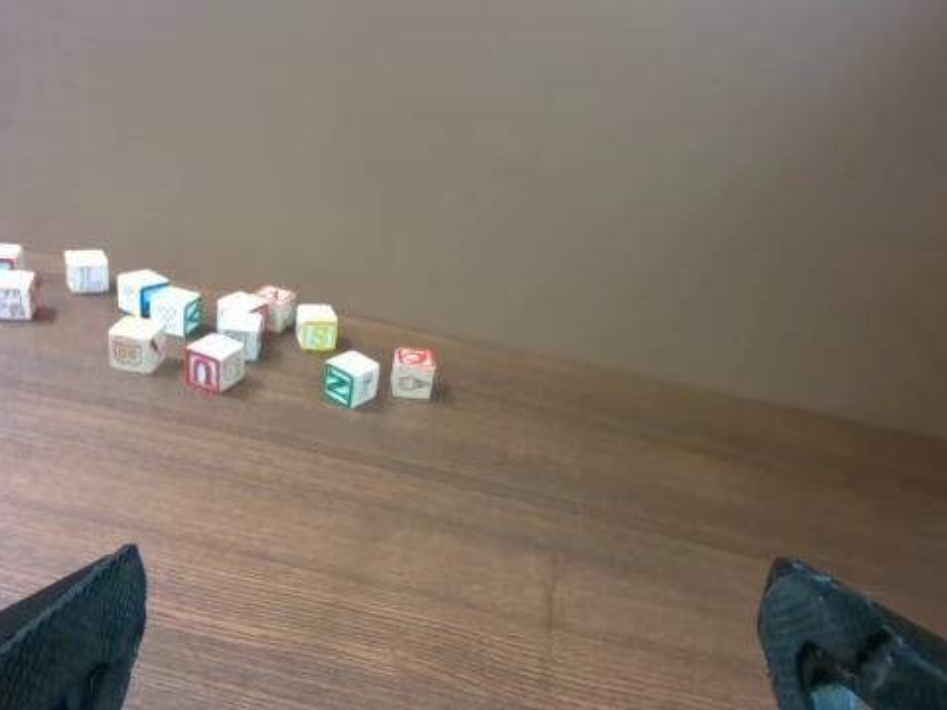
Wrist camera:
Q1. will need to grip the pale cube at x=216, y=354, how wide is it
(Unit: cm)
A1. 3.9 cm wide.

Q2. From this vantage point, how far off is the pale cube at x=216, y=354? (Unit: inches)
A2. Its depth is about 17.8 in.

